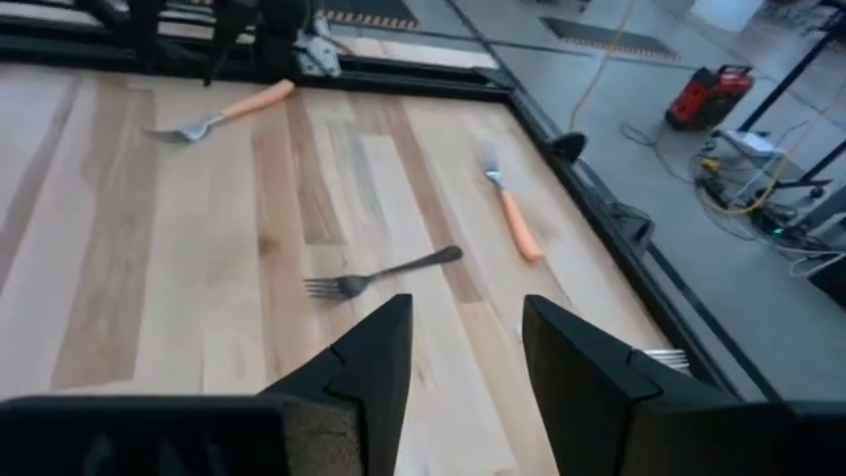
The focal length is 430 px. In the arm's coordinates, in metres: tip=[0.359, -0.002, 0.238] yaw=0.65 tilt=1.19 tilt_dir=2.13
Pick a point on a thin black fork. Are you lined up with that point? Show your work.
Thin black fork: at (345, 286)
Spot straight below the gripper: below the image
Gap right in the image ~ -0.036 m
Gap up in the image ~ 0.191 m
Image right, in the arm's axes = (cos(yaw), sin(yaw)) = (cos(0.65), sin(0.65)) = (0.796, 0.605)
Image up, in the arm's axes = (-sin(yaw), cos(yaw)) = (-0.605, 0.796)
Move = gap right * image right + gap up * image up = -0.036 * (0.796, 0.605) + 0.191 * (-0.605, 0.796) = (-0.144, 0.130) m
Goal = tip + move = (0.359, -0.002) + (-0.144, 0.130) = (0.215, 0.128) m
Distance to move = sqrt((-0.144)**2 + 0.130**2) = 0.194 m
Lined up (within 0.02 m)? 0.194 >= 0.02, so no
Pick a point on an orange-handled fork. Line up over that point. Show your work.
Orange-handled fork: at (524, 239)
Spot straight below the gripper: below the image
Gap right in the image ~ 0.150 m
Gap up in the image ~ 0.290 m
Image right, in the arm's axes = (cos(yaw), sin(yaw)) = (cos(0.65), sin(0.65)) = (0.796, 0.605)
Image up, in the arm's axes = (-sin(yaw), cos(yaw)) = (-0.605, 0.796)
Move = gap right * image right + gap up * image up = 0.150 * (0.796, 0.605) + 0.290 * (-0.605, 0.796) = (-0.056, 0.322) m
Goal = tip + move = (0.359, -0.002) + (-0.056, 0.322) = (0.303, 0.320) m
Distance to move = sqrt((-0.056)**2 + 0.322**2) = 0.327 m
Lined up before the move (within 0.02 m)? 0.327 >= 0.02, so no
